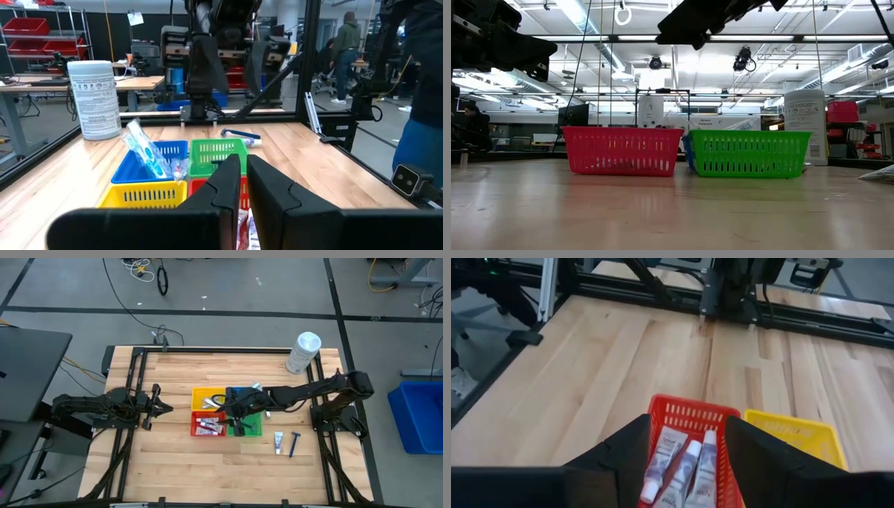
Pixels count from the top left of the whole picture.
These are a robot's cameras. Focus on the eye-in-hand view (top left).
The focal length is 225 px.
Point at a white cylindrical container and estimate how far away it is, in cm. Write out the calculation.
Pixel: (97, 98)
Edge pixels: (88, 60), (104, 139)
Apparent size = √((104 - 88)² + (139 - 60)²) = 81 px
True size ≈ 21.4 cm
Distance = focal length × true size / apparent size = 225 × 21.4 / 81 = 59.4 cm
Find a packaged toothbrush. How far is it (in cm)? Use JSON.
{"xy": [144, 147], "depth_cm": 42.2}
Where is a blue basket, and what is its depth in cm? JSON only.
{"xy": [126, 171], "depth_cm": 37.9}
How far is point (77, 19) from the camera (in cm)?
366.2
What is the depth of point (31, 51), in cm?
349.3
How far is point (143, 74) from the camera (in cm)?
251.9
